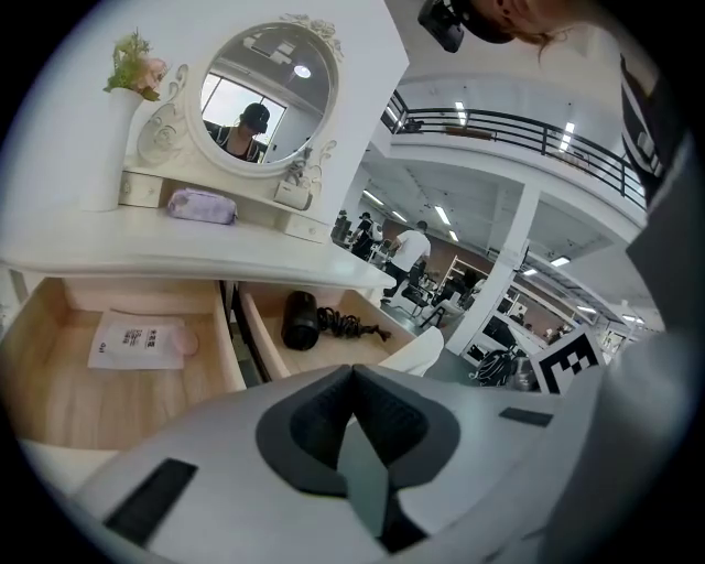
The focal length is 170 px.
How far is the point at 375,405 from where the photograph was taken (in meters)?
0.08

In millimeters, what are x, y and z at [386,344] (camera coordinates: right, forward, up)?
(90, 393, -161)

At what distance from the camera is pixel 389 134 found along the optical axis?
93.67 inches

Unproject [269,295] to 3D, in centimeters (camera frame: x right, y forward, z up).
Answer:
(-16.0, 31.0, -3.2)

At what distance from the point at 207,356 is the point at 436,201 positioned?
4.98 meters

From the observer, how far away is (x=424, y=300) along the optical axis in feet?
10.06

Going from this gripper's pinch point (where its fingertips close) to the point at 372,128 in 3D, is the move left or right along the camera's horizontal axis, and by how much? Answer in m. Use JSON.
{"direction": "right", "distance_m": 0.108}

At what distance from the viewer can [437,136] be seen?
191.0cm

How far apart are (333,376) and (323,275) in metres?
0.24

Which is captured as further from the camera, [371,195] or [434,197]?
[371,195]

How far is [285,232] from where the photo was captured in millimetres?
527

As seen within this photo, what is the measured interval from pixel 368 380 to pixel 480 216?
453.1 cm

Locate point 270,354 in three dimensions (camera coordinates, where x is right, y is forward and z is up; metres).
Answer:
(-0.094, 0.175, -0.088)

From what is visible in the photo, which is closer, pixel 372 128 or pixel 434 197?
pixel 372 128

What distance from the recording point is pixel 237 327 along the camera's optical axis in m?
0.27

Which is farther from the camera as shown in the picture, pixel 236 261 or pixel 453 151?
pixel 453 151

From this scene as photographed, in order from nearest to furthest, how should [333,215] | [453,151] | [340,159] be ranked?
[340,159] → [333,215] → [453,151]

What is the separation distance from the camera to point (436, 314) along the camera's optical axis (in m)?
2.45

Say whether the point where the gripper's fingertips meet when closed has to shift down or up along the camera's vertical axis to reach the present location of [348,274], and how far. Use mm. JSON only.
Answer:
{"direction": "up", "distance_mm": 65}

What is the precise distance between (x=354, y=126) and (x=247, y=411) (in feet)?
2.97

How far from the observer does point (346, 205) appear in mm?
4148

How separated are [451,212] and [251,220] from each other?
4.87 m

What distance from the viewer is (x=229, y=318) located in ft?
0.87

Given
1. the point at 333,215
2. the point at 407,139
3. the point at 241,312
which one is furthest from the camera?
the point at 407,139

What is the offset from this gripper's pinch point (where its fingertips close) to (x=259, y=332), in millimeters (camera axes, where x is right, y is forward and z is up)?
(-128, 89, -16)

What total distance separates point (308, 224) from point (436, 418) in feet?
1.94

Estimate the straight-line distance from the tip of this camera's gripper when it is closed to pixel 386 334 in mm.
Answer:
309
